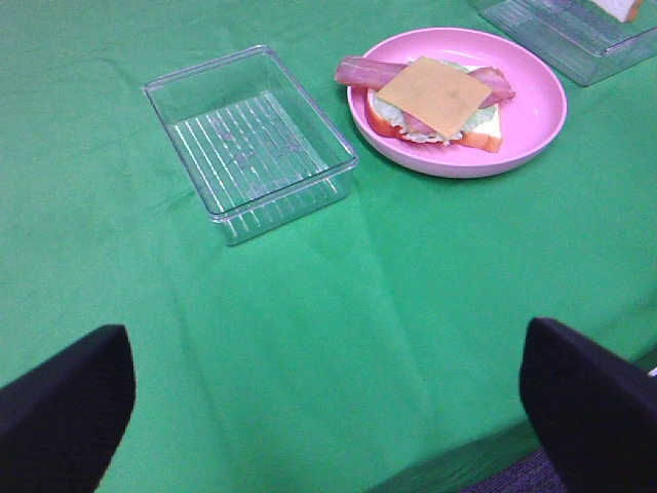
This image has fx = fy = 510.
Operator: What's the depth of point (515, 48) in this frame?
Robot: Around 53.8 cm
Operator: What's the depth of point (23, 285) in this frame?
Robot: Around 41.1 cm
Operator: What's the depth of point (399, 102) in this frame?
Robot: Around 48.1 cm
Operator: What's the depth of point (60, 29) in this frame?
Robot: Around 63.4 cm
